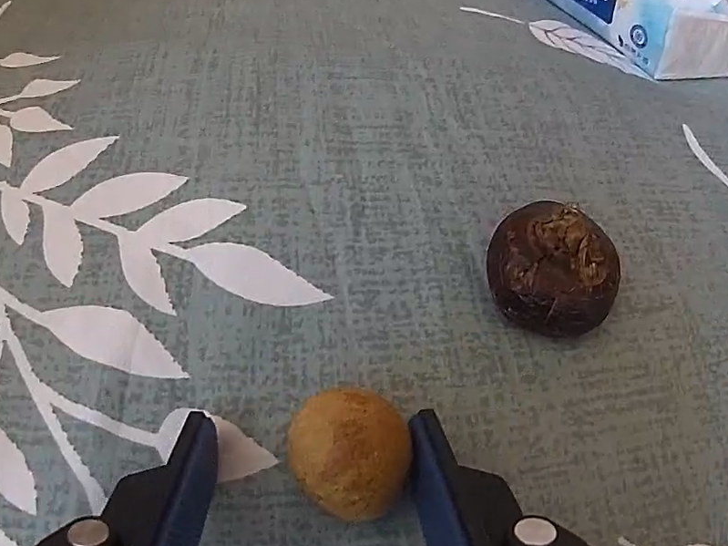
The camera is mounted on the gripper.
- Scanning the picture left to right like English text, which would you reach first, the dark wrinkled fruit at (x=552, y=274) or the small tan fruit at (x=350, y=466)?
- The small tan fruit.
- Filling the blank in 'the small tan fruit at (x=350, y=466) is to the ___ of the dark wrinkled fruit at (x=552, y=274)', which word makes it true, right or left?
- Left.
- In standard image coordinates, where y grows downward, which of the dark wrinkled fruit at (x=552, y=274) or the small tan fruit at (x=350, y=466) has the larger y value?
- The small tan fruit.
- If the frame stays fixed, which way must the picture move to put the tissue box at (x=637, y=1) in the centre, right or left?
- Left.
